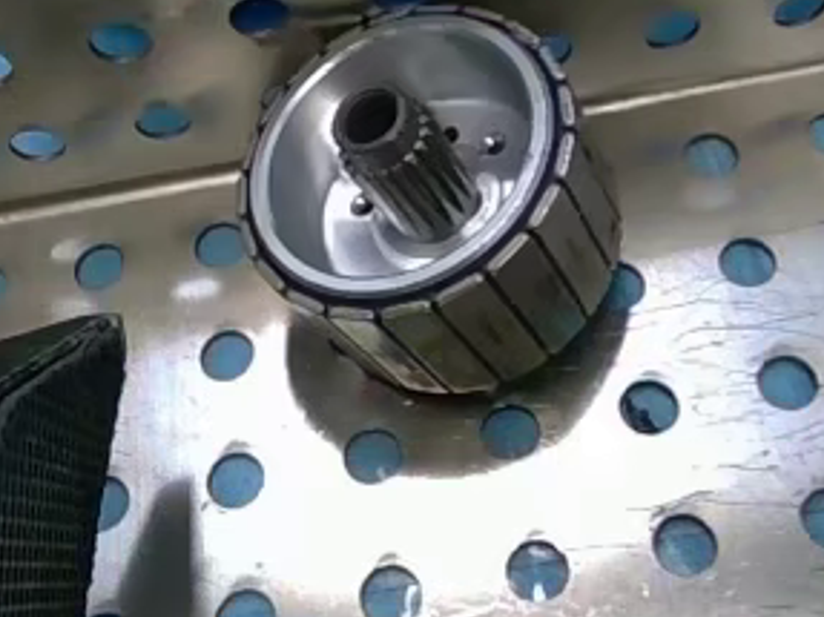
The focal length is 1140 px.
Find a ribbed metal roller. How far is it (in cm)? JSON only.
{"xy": [426, 202], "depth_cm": 9.9}
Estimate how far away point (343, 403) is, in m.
0.121
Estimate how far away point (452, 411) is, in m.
0.120
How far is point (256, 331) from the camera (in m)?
0.127
